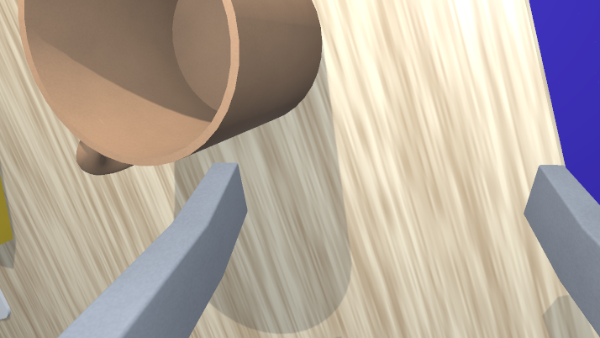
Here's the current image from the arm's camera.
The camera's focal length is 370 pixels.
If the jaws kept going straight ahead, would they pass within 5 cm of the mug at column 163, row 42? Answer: no
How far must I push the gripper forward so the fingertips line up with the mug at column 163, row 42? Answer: 0.094 m.
